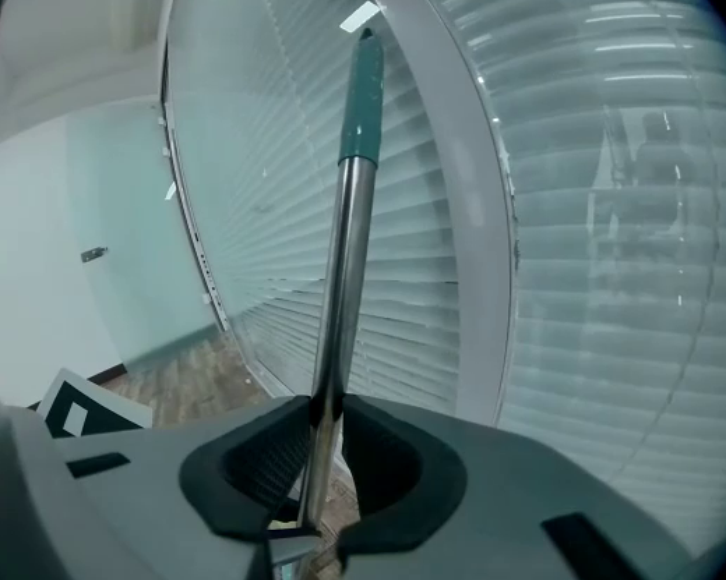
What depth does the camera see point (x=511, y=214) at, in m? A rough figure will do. Roughly 0.12 meters from the viewpoint.
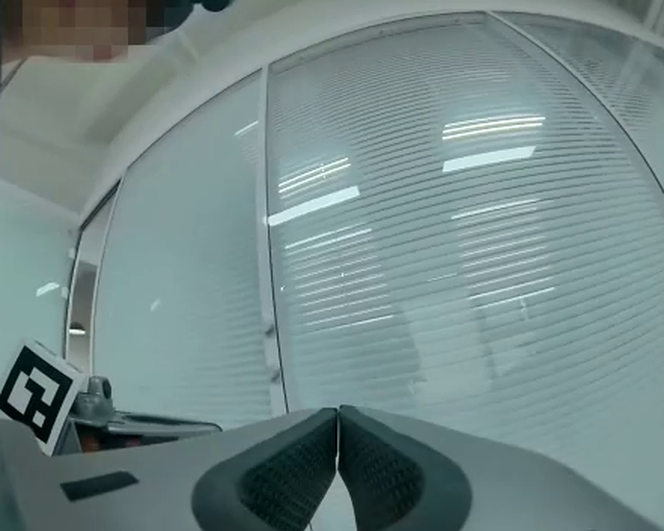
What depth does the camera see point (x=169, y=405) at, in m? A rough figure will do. Roughly 0.52 meters from the viewpoint.
